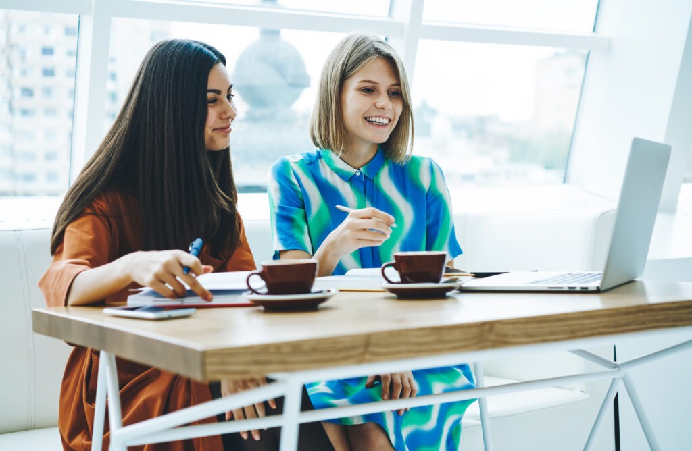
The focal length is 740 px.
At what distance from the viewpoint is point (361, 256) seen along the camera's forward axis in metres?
2.04

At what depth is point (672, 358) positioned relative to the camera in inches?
105

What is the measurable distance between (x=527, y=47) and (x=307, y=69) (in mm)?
1229

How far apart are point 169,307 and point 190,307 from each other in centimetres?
3

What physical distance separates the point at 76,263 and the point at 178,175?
16.6 inches

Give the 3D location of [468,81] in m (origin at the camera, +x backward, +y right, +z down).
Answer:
(-3.68, 0.61, -0.72)

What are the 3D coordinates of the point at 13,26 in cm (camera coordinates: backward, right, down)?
(-264, -119, -71)

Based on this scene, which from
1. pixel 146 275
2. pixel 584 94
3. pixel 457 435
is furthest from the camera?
pixel 584 94

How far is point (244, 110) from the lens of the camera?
3.16 metres

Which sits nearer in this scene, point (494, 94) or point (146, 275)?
point (146, 275)

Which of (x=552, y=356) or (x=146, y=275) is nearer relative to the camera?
(x=146, y=275)

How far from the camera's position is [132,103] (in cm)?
177

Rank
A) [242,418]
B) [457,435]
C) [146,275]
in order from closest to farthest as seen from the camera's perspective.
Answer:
[146,275], [242,418], [457,435]

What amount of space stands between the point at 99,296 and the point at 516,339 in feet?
2.33

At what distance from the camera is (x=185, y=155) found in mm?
1786

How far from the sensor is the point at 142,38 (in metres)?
2.88

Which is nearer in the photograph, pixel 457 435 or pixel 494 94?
pixel 457 435

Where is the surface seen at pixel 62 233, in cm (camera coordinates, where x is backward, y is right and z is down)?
(-155, -60, 2)

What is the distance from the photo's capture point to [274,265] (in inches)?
43.4

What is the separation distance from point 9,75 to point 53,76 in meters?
0.16

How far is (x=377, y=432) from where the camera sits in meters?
1.63

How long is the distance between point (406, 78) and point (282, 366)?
4.87ft

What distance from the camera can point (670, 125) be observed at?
3441mm
